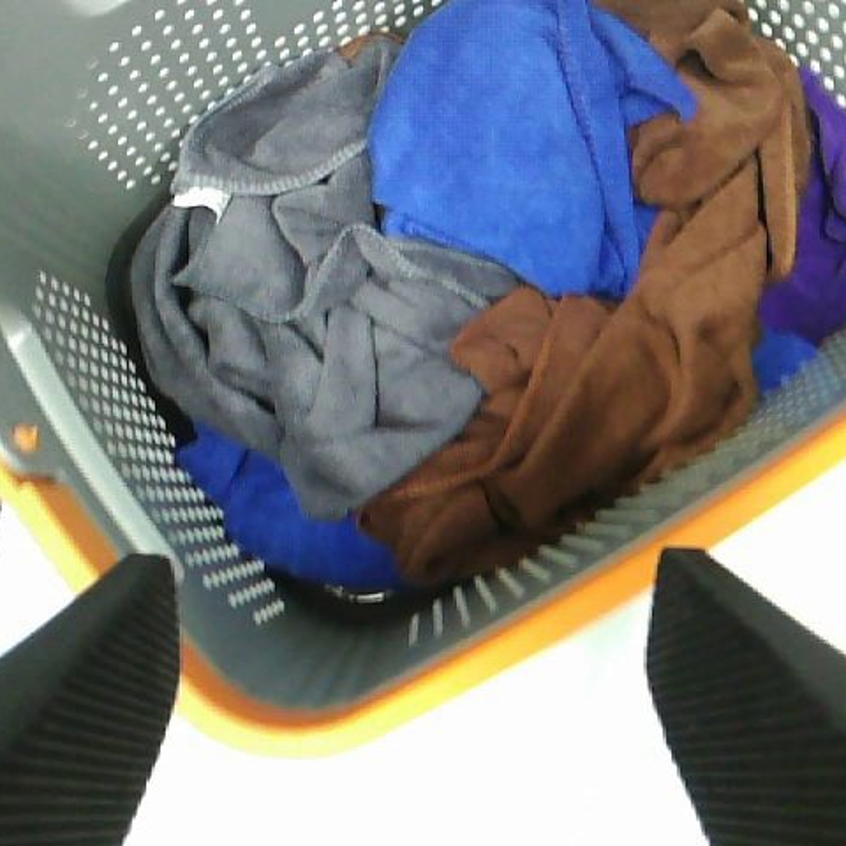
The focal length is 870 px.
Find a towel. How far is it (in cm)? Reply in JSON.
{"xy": [510, 104], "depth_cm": 38.8}
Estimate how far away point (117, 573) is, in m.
0.108
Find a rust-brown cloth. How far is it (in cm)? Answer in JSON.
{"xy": [608, 392], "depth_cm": 36.5}
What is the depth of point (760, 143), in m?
0.382
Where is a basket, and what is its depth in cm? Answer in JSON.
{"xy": [20, 124], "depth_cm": 32.2}
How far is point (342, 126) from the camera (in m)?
0.397
